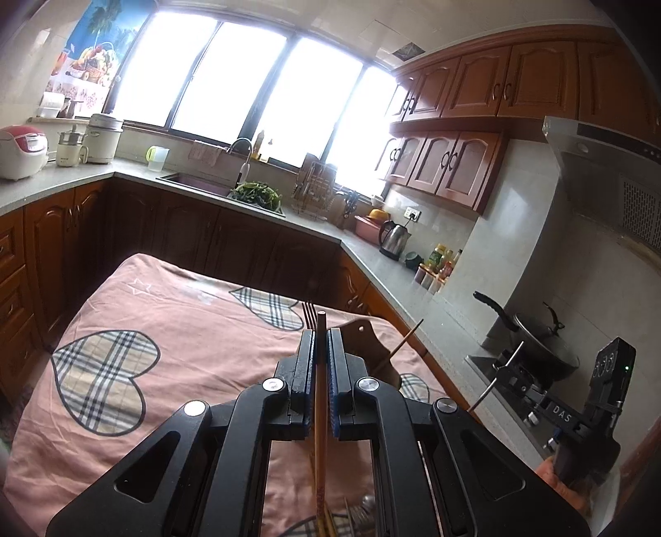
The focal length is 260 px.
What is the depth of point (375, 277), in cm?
107.4
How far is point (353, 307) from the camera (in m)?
1.18
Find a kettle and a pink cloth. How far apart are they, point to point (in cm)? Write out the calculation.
Kettle: at (395, 239), depth ≈ 159.9 cm
Pink cloth: at (217, 347), depth ≈ 42.1 cm
Gap across the image ≈ 76.8 cm
Depth gap = 159.9 - 42.1 = 117.8 cm
Total distance = √(gap across the image² + depth gap²) = √(76.8² + 117.8²) = 140.6 cm
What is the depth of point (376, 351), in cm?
36.6
